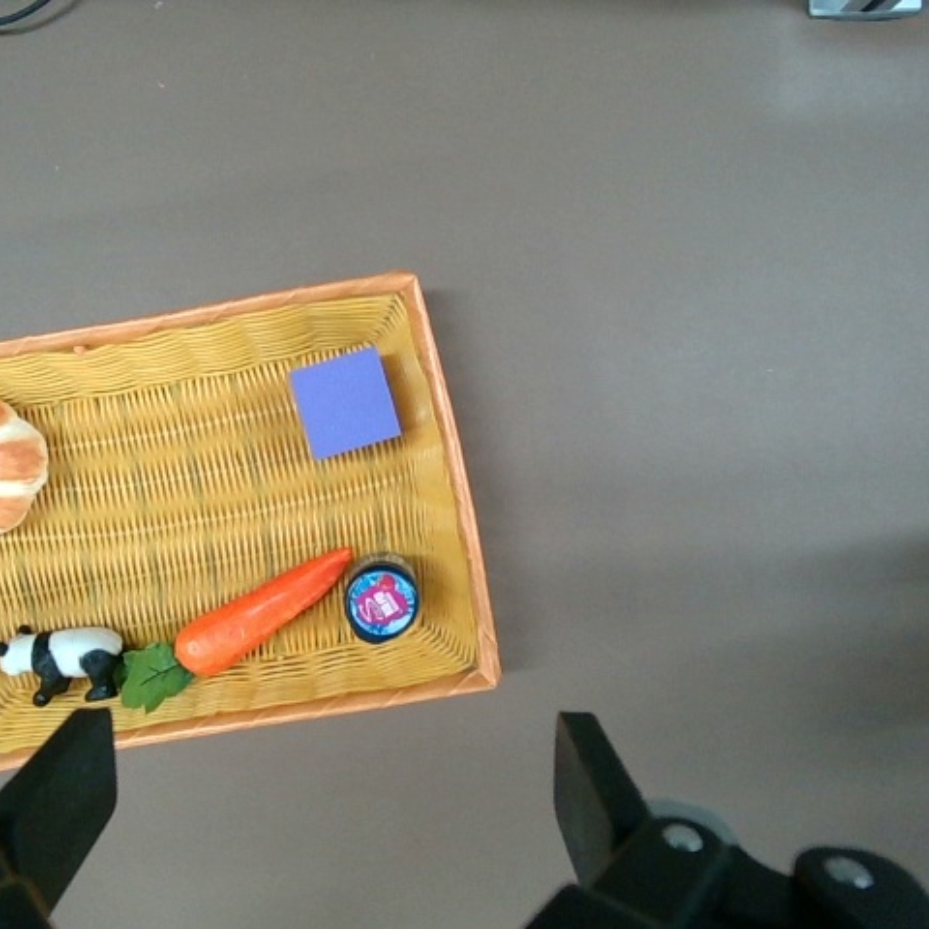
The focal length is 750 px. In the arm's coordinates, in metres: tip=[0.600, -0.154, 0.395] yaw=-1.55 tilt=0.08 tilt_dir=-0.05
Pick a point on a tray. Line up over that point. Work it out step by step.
Tray: at (184, 494)
Going straight down, the gripper lands at: (364, 567)
Gap right in the picture ≈ -0.133 m
Gap up in the picture ≈ 0.047 m
Picture right, in the arm's axes = (cos(yaw), sin(yaw)) = (cos(-1.55), sin(-1.55)) = (0.021, -1.000)
Picture up, in the arm's axes = (-sin(yaw), cos(yaw)) = (1.000, 0.021)
Move = gap right * picture right + gap up * picture up = -0.133 * (0.021, -1.000) + 0.047 * (1.000, 0.021) = (0.044, 0.134) m
Target = tip + move = (0.600, -0.154) + (0.044, 0.134) = (0.644, -0.020) m
Distance to move = sqrt(0.044^2 + 0.134^2) = 0.141 m
Lined up already (within 0.02 m)? 0.141 >= 0.02, so no
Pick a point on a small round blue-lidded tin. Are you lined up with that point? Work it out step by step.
Small round blue-lidded tin: at (382, 591)
Going straight down, the gripper lands at: (364, 567)
Gap right in the picture ≈ 0.012 m
Gap up in the picture ≈ -0.014 m
Picture right, in the arm's axes = (cos(yaw), sin(yaw)) = (cos(-1.55), sin(-1.55)) = (0.021, -1.000)
Picture up, in the arm's axes = (-sin(yaw), cos(yaw)) = (1.000, 0.021)
Move = gap right * picture right + gap up * picture up = 0.012 * (0.021, -1.000) + (-0.014) * (1.000, 0.021) = (-0.014, -0.012) m
Target = tip + move = (0.600, -0.154) + (-0.014, -0.012) = (0.586, -0.166) m
Distance to move = sqrt((-0.014)^2 + (-0.012)^2) = 0.018 m
Lined up (within 0.02 m)? 0.018 < 0.02, so yes
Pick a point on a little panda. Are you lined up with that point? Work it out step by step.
Little panda: at (59, 657)
Going straight down, the gripper lands at: (364, 567)
Gap right in the picture ≈ -0.216 m
Gap up in the picture ≈ -0.065 m
Picture right, in the arm's axes = (cos(yaw), sin(yaw)) = (cos(-1.55), sin(-1.55)) = (0.021, -1.000)
Picture up, in the arm's axes = (-sin(yaw), cos(yaw)) = (1.000, 0.021)
Move = gap right * picture right + gap up * picture up = -0.216 * (0.021, -1.000) + (-0.065) * (1.000, 0.021) = (-0.070, 0.215) m
Target = tip + move = (0.600, -0.154) + (-0.070, 0.215) = (0.530, 0.061) m
Distance to move = sqrt((-0.070)^2 + 0.215^2) = 0.226 m
Lined up (within 0.02 m)? 0.226 >= 0.02, so no
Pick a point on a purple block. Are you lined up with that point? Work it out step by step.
Purple block: at (343, 395)
Going straight down, the gripper lands at: (364, 567)
Gap right in the picture ≈ -0.011 m
Gap up in the picture ≈ 0.110 m
Picture right, in the arm's axes = (cos(yaw), sin(yaw)) = (cos(-1.55), sin(-1.55)) = (0.021, -1.000)
Picture up, in the arm's axes = (-sin(yaw), cos(yaw)) = (1.000, 0.021)
Move = gap right * picture right + gap up * picture up = -0.011 * (0.021, -1.000) + 0.110 * (1.000, 0.021) = (0.110, 0.013) m
Target = tip + move = (0.600, -0.154) + (0.110, 0.013) = (0.710, -0.141) m
Distance to move = sqrt(0.110^2 + 0.013^2) = 0.111 m
Lined up (within 0.02 m)? 0.111 >= 0.02, so no
